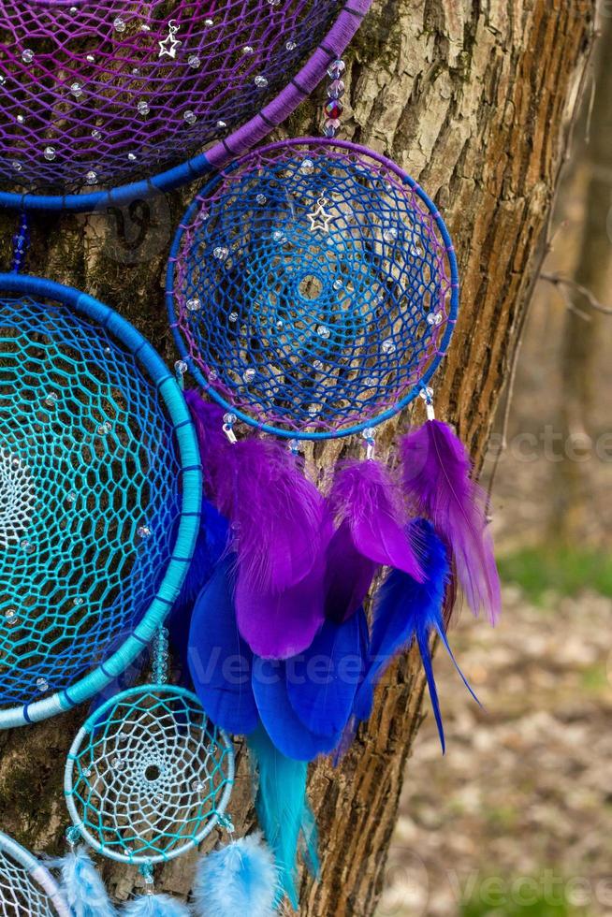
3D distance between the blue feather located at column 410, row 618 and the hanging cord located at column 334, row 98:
27.0cm
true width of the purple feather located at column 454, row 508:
3.6cm
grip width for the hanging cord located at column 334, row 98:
0.7cm
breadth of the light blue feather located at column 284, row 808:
2.8cm
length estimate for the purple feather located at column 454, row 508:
10.9cm
